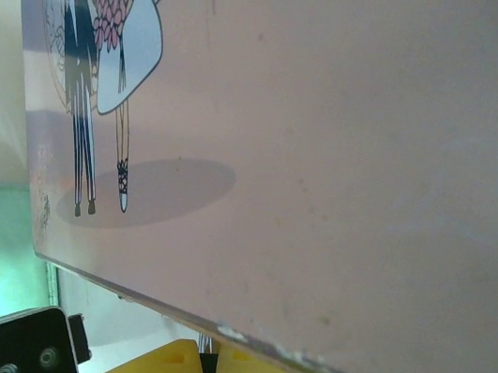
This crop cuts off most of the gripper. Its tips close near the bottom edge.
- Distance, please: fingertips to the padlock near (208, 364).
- Roughly 1.8 centimeters.
